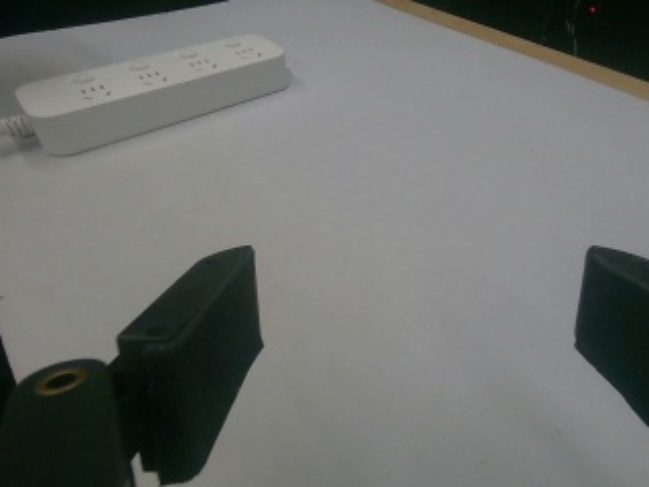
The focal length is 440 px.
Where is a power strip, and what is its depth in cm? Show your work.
Position in the image: (92, 106)
Endpoints: (33, 122), (284, 66)
Size in the image = √((284 − 33)² + (122 − 66)²) = 257 px
Physical size ≈ 19.4 cm
Depth = focal length × physical size / size in the image = 440 × 19.4 / 257 = 33.2 cm
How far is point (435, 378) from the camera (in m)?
0.195
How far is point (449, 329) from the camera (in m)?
0.214
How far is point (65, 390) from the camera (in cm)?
5.9
